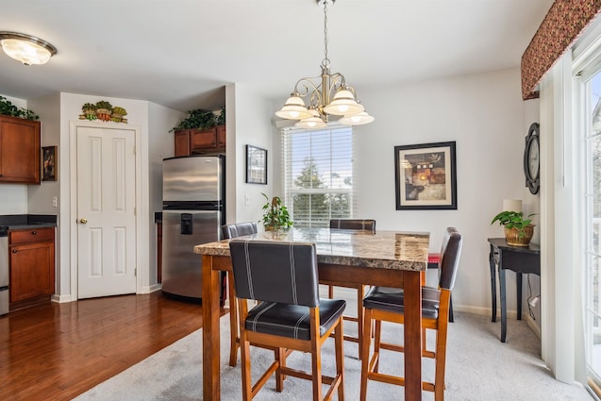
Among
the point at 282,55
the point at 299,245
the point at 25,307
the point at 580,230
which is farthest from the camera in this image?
the point at 25,307

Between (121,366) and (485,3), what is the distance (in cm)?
351

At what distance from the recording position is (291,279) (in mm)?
1418

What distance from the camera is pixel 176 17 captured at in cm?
227

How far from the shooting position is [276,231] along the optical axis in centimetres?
257

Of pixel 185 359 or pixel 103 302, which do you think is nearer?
pixel 185 359

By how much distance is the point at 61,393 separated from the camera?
6.45 feet

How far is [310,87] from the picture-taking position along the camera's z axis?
373 cm

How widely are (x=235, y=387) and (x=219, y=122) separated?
3068mm

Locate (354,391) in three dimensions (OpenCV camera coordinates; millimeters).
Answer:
(327, 1160, 1966)

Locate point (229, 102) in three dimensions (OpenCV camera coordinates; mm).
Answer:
(-788, -1093, 3596)

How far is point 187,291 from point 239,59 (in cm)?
258

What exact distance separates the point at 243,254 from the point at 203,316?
61 cm

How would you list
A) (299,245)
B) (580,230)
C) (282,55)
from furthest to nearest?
1. (282,55)
2. (580,230)
3. (299,245)

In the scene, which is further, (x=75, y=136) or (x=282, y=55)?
(x=75, y=136)

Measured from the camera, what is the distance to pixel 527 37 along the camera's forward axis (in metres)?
2.56

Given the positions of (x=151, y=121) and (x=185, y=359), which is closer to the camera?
(x=185, y=359)

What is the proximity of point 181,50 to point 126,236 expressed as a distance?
245cm

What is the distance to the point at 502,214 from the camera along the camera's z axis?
2633 millimetres

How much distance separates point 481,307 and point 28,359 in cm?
395

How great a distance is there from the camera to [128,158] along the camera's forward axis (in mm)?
4067

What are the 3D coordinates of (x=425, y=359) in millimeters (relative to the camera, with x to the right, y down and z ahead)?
(921, 1169, 2371)

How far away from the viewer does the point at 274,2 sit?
6.89 feet
